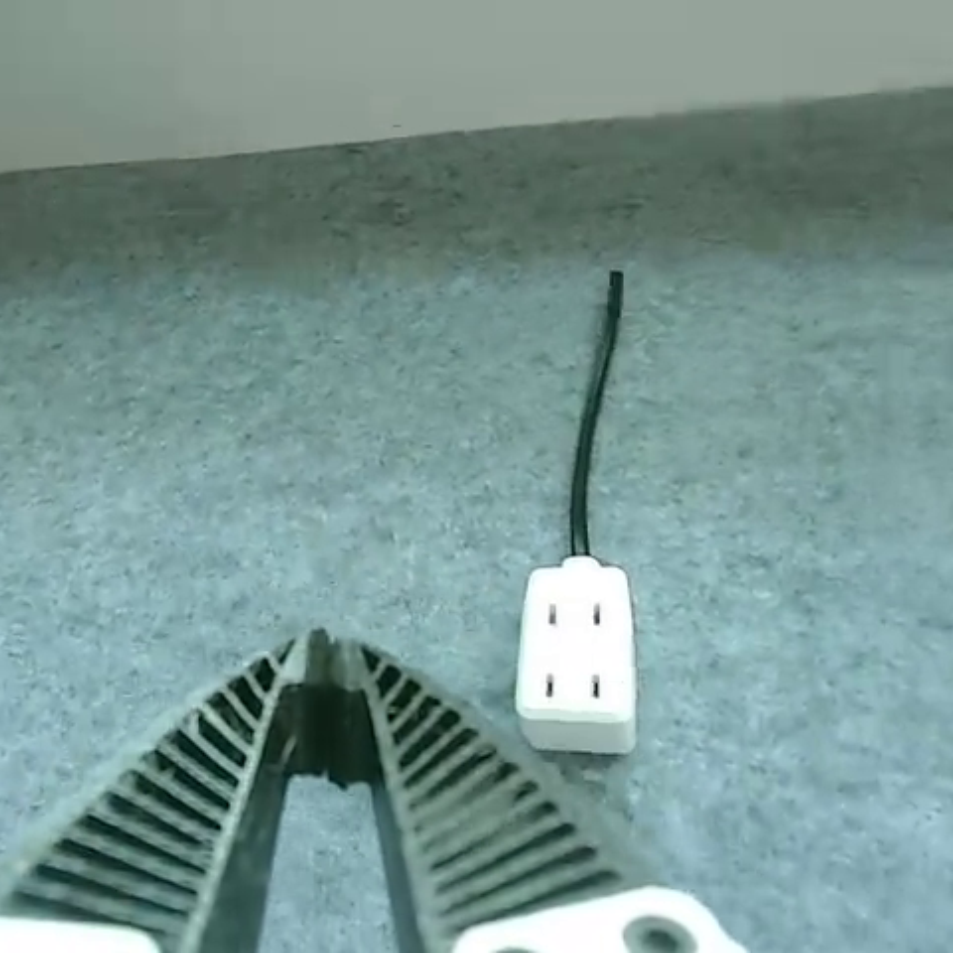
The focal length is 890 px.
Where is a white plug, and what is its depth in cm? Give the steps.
Location: (578, 676)
Edge pixels: (576, 556), (576, 751)
Span in the image = 751 - 556 = 195 px
True span ≈ 5.3 cm
Distance from the camera = focal length × true span / span in the image = 890 × 5.3 / 195 = 24.2 cm
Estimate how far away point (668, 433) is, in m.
0.297
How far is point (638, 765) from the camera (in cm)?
23.3
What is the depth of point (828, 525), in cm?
26.3
